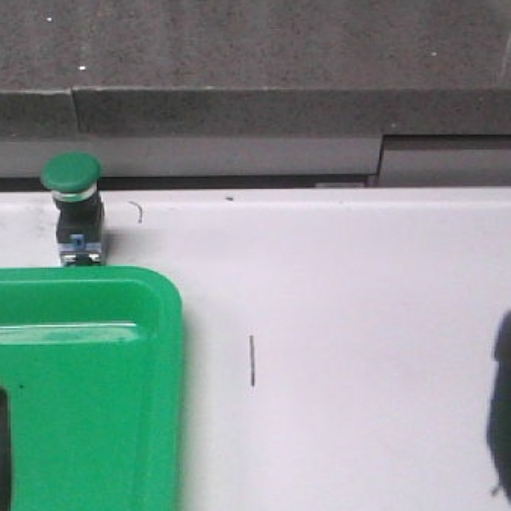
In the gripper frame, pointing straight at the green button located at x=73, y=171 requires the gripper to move down.
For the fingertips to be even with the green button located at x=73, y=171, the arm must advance 356 millimetres.
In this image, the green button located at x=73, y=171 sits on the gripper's left.
